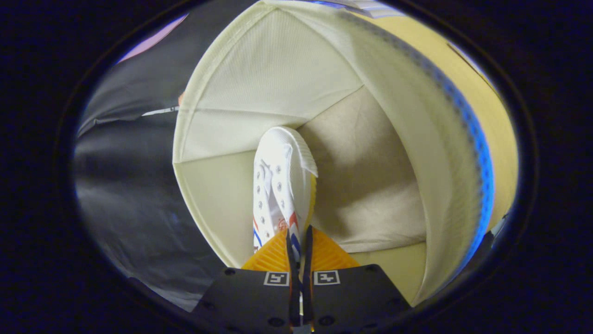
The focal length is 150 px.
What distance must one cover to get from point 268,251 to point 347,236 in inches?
6.35

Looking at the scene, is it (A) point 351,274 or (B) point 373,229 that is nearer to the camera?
(A) point 351,274

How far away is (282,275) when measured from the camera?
0.06m

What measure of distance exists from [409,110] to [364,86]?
0.07 metres

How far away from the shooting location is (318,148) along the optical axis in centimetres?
21.2

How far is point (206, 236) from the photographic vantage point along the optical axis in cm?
13.6

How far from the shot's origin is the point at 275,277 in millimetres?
62

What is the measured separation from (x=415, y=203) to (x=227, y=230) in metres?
0.25

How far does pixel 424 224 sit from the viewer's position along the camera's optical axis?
5.91 inches

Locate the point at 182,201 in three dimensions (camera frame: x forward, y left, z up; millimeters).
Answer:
(390, 395, -110)

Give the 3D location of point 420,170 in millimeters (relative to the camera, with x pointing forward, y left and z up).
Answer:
(153, -158, 4)

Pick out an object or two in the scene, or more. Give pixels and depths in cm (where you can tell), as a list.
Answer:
- white shoe [282,181]
- open cream storage box [393,139]: 15.6 cm

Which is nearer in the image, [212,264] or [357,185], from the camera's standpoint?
[357,185]

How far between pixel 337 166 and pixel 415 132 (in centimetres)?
12.3

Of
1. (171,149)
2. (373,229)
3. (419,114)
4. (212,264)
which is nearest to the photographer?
(419,114)

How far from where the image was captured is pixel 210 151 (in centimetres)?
16.2

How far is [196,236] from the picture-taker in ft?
1.22

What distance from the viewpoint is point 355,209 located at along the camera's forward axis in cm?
20.1
